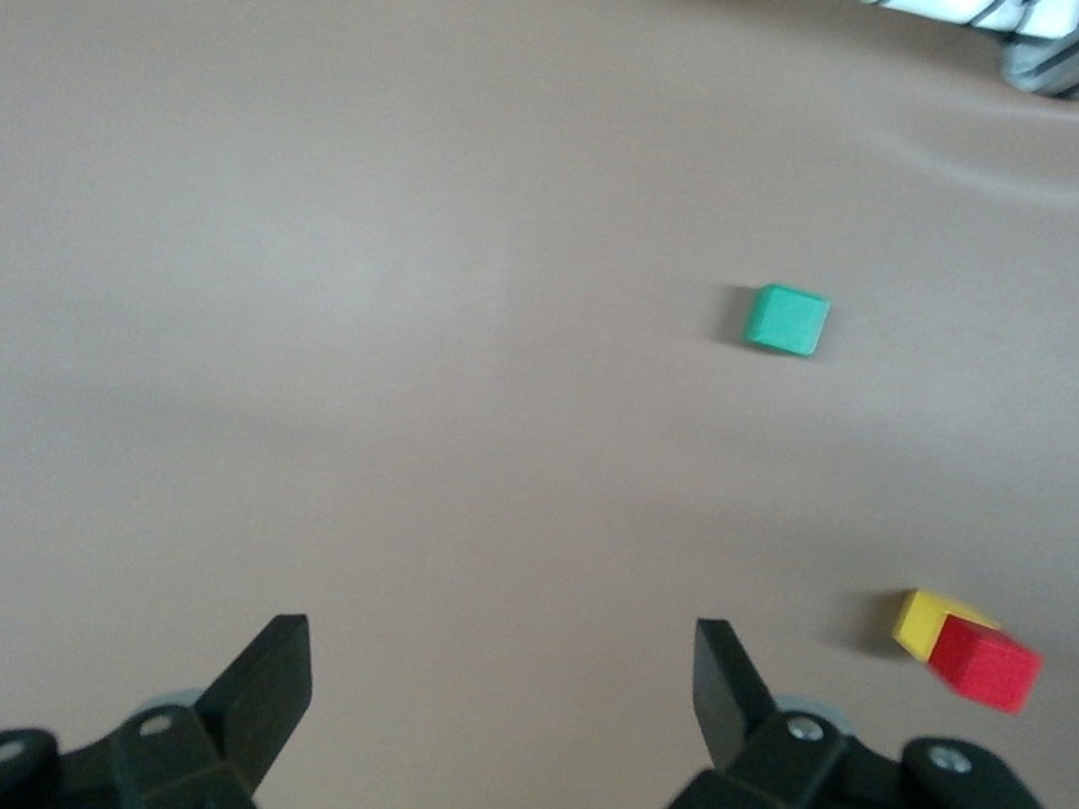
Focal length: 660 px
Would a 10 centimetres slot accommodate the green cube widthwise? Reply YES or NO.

YES

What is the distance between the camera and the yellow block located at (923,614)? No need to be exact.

58 centimetres

